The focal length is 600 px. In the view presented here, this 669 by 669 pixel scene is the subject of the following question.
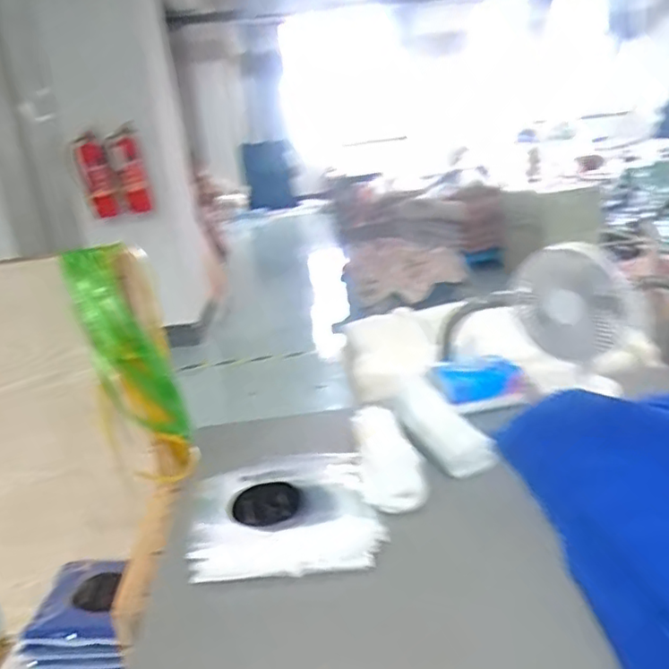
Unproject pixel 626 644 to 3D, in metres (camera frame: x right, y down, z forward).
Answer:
(0.257, 0.272, 0.533)

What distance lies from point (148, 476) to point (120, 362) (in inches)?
7.97

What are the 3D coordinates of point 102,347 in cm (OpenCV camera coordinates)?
(-31.6, 1.8, 81.6)

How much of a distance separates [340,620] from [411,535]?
130 millimetres

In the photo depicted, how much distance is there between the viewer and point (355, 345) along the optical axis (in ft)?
5.02

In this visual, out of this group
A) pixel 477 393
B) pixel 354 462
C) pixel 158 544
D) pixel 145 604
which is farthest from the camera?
pixel 477 393

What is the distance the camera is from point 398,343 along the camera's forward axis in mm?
1483

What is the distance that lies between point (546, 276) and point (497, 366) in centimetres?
17.1

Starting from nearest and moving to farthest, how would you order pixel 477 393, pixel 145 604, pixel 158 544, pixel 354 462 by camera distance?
pixel 145 604 → pixel 158 544 → pixel 354 462 → pixel 477 393

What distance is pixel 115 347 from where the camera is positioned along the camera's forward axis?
80.1 cm

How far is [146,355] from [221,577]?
11.95 inches

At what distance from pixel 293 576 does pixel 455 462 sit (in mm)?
276

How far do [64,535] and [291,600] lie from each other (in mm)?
451

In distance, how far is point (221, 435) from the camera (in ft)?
3.32

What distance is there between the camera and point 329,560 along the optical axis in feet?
2.21

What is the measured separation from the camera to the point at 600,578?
23.55 inches

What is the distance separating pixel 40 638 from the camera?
783 millimetres

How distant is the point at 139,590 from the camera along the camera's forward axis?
0.68 meters

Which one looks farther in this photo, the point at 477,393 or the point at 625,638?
the point at 477,393

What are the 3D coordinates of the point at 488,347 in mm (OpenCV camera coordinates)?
(276, 24, 1080)

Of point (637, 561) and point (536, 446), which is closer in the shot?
point (637, 561)

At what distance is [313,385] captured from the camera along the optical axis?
2942 mm

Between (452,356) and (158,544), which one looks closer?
(158,544)
